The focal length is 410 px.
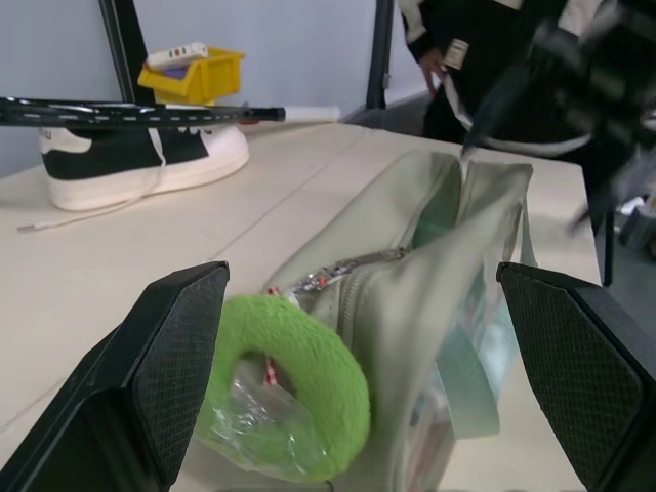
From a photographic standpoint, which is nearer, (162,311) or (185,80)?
(162,311)

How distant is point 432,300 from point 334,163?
1.721 ft

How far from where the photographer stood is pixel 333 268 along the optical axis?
0.589 feet

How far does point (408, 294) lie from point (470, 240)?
0.047 m

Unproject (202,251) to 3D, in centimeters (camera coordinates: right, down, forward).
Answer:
(-13.2, 0.2, 42.5)

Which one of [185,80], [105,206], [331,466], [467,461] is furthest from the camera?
[185,80]

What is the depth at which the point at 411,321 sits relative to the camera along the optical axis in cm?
14.5

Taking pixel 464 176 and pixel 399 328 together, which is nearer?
pixel 399 328

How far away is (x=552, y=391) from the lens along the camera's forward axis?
7.8 cm

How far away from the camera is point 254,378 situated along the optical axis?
154mm

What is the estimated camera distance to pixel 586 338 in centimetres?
6.9

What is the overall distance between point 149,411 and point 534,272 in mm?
82

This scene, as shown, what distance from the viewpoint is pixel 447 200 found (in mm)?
255

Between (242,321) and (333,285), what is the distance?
38mm

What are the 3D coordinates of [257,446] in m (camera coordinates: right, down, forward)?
(-0.026, 0.071, 0.146)

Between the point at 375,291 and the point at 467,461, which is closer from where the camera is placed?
the point at 375,291

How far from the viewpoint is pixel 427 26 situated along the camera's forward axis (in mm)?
805

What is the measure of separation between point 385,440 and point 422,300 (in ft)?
0.168

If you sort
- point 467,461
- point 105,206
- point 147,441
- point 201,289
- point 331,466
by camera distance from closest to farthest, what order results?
point 147,441, point 201,289, point 331,466, point 467,461, point 105,206

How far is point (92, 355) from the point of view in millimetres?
64

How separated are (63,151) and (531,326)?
52.9 cm

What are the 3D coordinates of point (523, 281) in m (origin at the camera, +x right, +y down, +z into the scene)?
(0.044, 0.007, 0.091)

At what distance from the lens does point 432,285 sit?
156 millimetres
